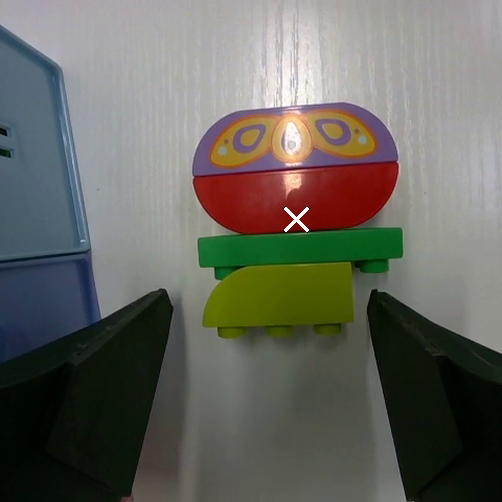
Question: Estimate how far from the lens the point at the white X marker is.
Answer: 12.6cm.

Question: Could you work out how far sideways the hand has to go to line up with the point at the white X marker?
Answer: 1.0cm to the right.

